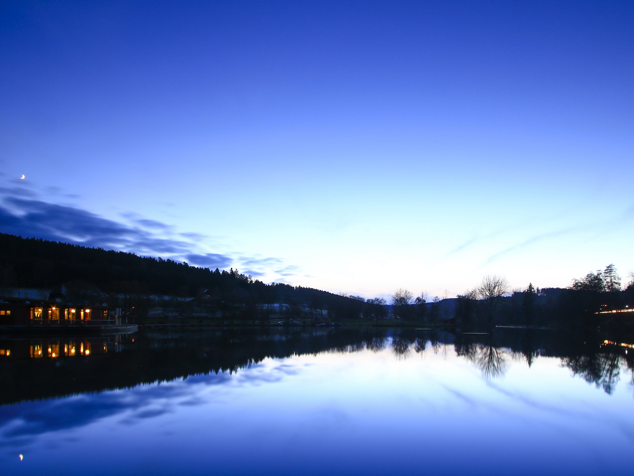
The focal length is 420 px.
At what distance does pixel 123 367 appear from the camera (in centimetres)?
1856

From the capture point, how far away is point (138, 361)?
20739 mm

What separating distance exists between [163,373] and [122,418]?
7223mm

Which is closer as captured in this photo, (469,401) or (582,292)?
(469,401)

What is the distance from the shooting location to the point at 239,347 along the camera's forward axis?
102ft

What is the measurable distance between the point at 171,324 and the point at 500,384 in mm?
65311

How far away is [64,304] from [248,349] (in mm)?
29300

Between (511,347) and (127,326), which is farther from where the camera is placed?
(127,326)

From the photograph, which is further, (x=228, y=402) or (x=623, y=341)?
(x=623, y=341)

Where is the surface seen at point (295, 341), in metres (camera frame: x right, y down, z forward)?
(-2.08, 9.93, 40.42)

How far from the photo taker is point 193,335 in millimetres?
45549

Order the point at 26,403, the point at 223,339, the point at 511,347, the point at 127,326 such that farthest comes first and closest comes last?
the point at 127,326, the point at 223,339, the point at 511,347, the point at 26,403

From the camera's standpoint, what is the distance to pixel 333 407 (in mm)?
12085

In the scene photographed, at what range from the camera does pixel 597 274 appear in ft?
246

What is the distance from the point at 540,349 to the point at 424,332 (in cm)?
3276

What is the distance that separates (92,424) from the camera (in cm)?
978

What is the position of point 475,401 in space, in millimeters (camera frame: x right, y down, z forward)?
(4881, 5025, 12750)

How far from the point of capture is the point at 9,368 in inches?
703

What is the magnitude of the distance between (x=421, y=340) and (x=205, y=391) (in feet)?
114

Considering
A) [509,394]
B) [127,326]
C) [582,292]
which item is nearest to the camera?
[509,394]

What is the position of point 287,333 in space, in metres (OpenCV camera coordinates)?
(-3.80, 12.51, 54.91)

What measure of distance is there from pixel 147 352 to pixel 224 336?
18369 mm

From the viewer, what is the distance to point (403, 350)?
31.1 metres
